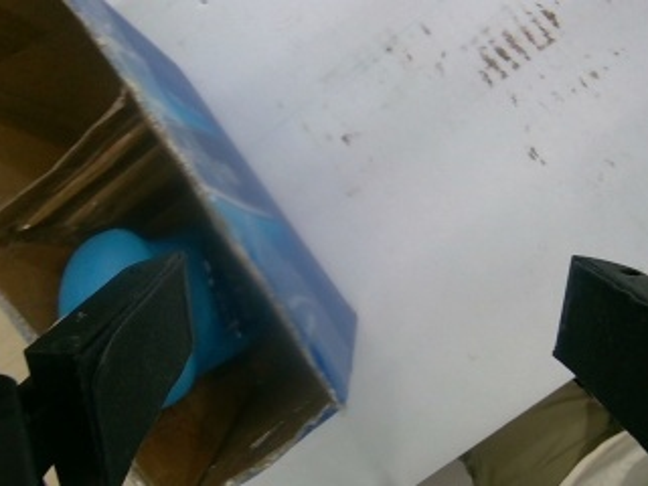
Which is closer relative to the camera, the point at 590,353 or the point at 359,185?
the point at 590,353

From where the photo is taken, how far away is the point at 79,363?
0.06m

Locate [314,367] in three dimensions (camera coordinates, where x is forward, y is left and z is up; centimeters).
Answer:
(17.8, 0.4, -5.0)

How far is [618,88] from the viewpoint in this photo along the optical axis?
0.33m

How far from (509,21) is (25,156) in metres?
0.35

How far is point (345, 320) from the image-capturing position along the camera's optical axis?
29.0cm

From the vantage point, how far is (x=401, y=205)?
34.3 centimetres

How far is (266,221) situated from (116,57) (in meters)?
0.12

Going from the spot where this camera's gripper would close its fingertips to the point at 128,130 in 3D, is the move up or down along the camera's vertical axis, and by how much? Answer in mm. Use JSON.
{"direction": "up", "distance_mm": 59}

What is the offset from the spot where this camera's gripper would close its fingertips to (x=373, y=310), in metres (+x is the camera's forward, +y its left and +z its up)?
(0.234, -0.028, -0.046)

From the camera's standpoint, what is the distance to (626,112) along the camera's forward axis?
0.33 m

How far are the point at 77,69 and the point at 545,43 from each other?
0.34 m

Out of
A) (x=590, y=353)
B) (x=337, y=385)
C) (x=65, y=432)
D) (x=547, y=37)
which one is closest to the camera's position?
(x=65, y=432)

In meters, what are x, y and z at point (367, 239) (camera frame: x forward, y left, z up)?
(0.345, -0.034, 0.002)

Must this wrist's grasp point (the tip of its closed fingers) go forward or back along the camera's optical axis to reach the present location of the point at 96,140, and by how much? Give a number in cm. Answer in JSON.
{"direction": "forward", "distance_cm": 7.7}

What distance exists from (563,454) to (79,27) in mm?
568

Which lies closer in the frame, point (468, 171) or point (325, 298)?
point (325, 298)

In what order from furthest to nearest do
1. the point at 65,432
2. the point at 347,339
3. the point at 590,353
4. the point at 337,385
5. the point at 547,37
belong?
the point at 547,37 > the point at 347,339 > the point at 337,385 > the point at 590,353 > the point at 65,432

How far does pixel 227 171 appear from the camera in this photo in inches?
9.86

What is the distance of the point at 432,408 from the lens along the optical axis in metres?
0.35

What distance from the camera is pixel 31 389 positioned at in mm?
62

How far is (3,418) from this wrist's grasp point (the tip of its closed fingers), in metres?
0.08

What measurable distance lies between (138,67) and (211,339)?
0.13 metres

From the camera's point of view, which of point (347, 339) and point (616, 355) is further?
point (347, 339)

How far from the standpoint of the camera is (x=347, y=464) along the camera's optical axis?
354mm

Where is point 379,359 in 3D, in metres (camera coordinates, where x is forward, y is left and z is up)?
(0.349, -0.045, -0.093)

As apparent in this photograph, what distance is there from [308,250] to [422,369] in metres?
0.13
